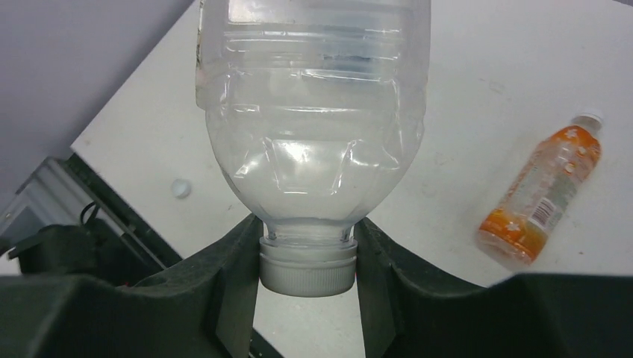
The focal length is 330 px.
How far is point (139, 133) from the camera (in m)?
0.60
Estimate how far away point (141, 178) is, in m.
0.57
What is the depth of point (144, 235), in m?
0.54
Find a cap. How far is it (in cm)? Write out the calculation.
Pixel: (304, 271)
Edges: (259, 267), (354, 269)
Apparent size = sqrt((354 - 259)**2 + (269 - 267)**2) = 95 px
True size ~ 3.4 cm
Distance = focal length * true size / apparent size = 330 * 3.4 / 95 = 11.8 cm
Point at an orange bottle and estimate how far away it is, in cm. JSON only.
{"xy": [517, 227], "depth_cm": 36.6}
